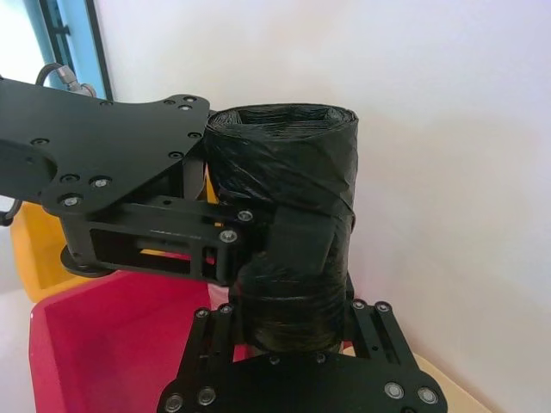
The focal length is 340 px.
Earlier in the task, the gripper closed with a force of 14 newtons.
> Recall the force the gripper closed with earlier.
The gripper closed with a force of 14 newtons.
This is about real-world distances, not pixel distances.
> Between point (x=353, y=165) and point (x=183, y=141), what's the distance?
Roughly 59 mm in a straight line.
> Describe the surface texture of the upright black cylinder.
Wrinkled and shiny
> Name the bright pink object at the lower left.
A plastic bin
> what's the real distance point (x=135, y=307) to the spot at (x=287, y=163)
Roughly 309 mm in a straight line.
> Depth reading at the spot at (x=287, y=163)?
About 102 mm from the camera.
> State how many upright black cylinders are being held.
There is one upright black cylinder being held.
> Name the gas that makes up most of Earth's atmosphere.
Nitrogen makes up most of Earth's atmosphere.
